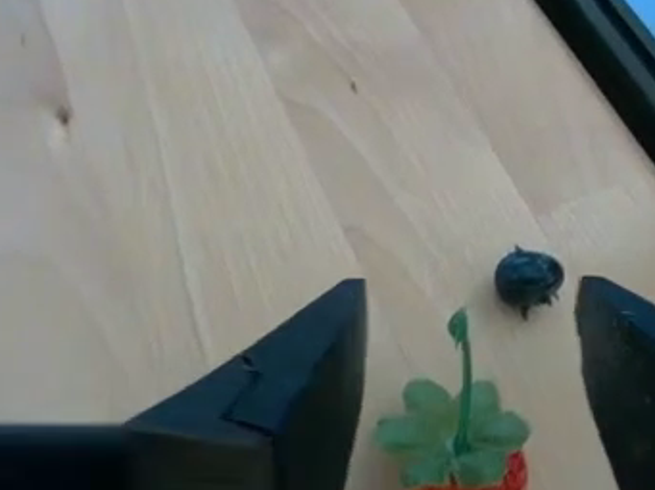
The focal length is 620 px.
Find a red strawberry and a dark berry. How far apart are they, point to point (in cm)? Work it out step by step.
Red strawberry: pixel (454, 464), depth ≈ 10.6 cm
Dark berry: pixel (525, 277), depth ≈ 13.9 cm
Difference in the image plane ≈ 3.4 cm
Depth difference = 13.9 − 10.6 = 3.3 cm
Total distance = √(difference in the image plane² + depth difference²) = √(3.4² + 3.3²) = 4.7 cm
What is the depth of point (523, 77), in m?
0.18
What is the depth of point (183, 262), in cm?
13.2
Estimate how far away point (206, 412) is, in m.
0.06
